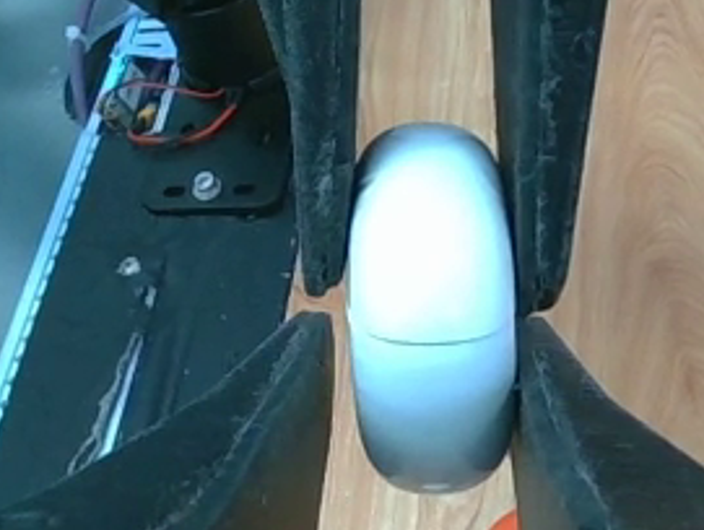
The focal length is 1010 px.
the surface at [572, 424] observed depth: 10.0 centimetres.
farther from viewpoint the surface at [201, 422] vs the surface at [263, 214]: The surface at [263, 214].
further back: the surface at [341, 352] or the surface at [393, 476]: The surface at [341, 352].
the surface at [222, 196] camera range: 49.0 centimetres.
